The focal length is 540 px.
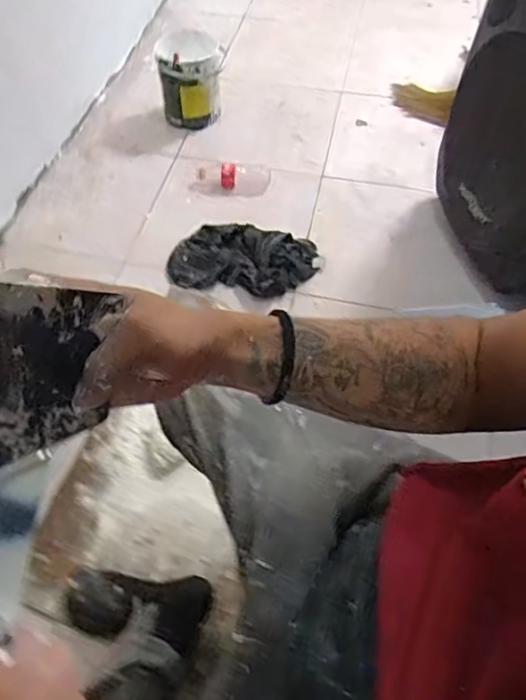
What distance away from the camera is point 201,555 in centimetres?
86.8

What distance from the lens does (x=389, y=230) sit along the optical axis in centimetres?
130.4

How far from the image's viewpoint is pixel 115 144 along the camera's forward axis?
4.973 feet

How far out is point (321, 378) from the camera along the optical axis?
0.368 m

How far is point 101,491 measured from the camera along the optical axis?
3.044ft

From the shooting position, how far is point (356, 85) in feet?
5.347

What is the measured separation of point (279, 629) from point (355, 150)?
4.097 feet

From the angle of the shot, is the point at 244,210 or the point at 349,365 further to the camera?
the point at 244,210

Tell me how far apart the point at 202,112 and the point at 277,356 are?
4.273ft

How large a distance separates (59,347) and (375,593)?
288 mm

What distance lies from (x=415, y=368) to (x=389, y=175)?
111.3 cm

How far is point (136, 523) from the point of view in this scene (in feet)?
2.949

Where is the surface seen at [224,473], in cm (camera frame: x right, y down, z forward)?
(-4.0, 12.3, 55.3)

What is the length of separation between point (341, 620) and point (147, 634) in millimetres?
351

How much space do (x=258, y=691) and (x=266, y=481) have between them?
167 mm

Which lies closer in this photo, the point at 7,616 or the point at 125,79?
the point at 7,616

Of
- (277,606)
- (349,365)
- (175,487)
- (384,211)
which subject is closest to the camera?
(349,365)

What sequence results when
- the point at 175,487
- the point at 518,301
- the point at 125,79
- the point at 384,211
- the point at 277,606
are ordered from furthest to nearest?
the point at 125,79, the point at 384,211, the point at 518,301, the point at 175,487, the point at 277,606

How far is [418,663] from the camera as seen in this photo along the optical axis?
359 mm

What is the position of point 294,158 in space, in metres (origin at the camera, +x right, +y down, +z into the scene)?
(0.084, -0.517, 1.441)

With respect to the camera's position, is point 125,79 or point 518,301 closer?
point 518,301

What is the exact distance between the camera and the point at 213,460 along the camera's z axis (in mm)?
560

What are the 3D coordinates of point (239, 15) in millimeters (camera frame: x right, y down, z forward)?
(-87, -1252, 1948)
